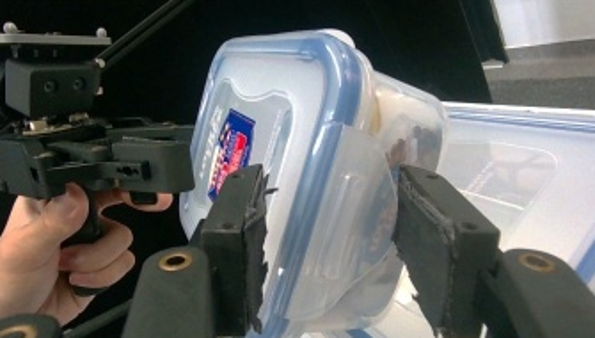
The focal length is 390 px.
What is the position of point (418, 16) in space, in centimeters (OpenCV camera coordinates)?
(37.4, -47.1, 119.9)

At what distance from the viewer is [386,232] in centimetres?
12.5

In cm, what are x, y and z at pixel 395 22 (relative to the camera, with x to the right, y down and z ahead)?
(32.1, -48.1, 127.1)

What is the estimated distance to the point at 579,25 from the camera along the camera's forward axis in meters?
1.483

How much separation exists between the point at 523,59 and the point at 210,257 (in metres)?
2.032

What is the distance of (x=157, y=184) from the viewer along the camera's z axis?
18.4 cm

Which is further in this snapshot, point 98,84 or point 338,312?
point 98,84

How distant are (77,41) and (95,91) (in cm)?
3.1

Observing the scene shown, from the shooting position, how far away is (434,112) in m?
0.143

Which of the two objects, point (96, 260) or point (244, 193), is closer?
point (244, 193)

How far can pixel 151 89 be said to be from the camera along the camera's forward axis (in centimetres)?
107.0

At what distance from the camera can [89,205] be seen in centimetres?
23.2

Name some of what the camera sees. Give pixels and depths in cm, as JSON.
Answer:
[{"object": "box", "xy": [295, 102], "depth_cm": 11.8}]

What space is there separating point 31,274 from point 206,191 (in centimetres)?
12.5

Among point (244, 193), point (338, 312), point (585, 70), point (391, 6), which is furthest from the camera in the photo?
point (585, 70)

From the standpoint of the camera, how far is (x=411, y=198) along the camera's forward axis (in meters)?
0.094

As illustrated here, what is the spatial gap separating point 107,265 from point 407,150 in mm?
212

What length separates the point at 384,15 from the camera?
1.283m
